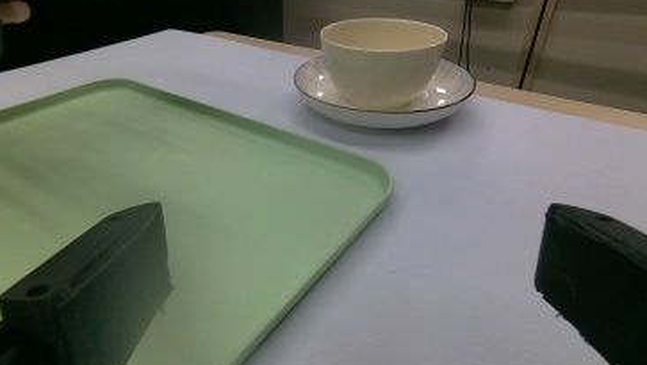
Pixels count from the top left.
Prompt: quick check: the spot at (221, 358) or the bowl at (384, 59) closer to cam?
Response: The closer one is the spot at (221, 358).

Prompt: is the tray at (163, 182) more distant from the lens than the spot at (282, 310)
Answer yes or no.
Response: Yes

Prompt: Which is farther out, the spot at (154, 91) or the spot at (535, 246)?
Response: It's the spot at (154, 91).

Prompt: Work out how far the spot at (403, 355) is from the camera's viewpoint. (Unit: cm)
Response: I'd say 17.7 cm.

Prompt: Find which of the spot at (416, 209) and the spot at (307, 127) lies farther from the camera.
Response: It would be the spot at (307, 127).

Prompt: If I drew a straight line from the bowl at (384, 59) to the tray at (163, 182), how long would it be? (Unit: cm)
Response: ~20.2 cm

